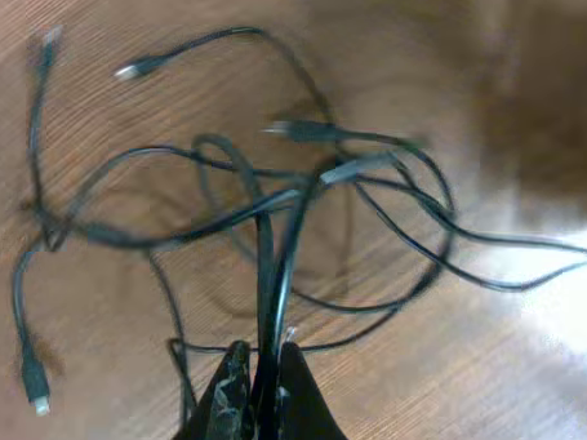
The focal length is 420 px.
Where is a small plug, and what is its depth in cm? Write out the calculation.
Location: (139, 67)
Edges: (115, 76), (169, 58)
Size in pixels = sqrt((169 - 115)^2 + (76 - 58)^2) = 57 px
Real size ≈ 3.6 cm
Depth = focal length * real size / size in pixels = 420 * 3.6 / 57 = 26.5 cm
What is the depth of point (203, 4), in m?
0.266
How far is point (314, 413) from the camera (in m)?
0.063
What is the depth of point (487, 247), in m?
0.274
